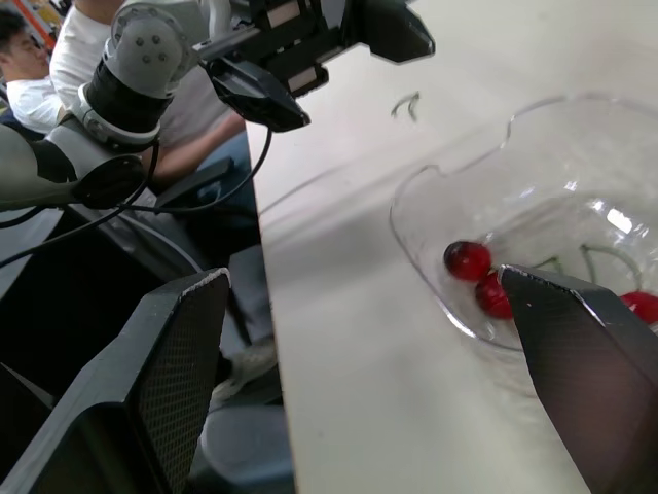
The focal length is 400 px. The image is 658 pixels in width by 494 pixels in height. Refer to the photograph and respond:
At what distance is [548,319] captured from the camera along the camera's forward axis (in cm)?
8.2

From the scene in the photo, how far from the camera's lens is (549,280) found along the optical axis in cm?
8.2

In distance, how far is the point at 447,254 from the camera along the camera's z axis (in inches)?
10.92

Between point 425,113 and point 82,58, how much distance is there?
2.719ft

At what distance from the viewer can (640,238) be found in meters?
0.242

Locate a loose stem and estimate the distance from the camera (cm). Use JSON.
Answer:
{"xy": [409, 100], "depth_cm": 45.6}

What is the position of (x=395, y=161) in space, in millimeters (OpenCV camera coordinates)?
(63, -87, 405)

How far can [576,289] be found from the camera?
7.5cm

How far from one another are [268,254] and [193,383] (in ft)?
1.105

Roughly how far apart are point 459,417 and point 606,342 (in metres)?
0.188

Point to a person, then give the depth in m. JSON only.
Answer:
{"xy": [61, 61], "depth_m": 0.880}

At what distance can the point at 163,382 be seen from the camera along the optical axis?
0.212 feet

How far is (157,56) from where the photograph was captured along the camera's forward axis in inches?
11.03

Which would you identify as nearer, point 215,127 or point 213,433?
point 213,433

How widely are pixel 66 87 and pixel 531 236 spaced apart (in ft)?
3.274

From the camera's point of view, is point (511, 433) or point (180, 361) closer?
point (180, 361)

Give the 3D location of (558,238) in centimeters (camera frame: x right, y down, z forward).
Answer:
(15.3, -0.7, 27.1)

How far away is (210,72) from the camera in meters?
0.233
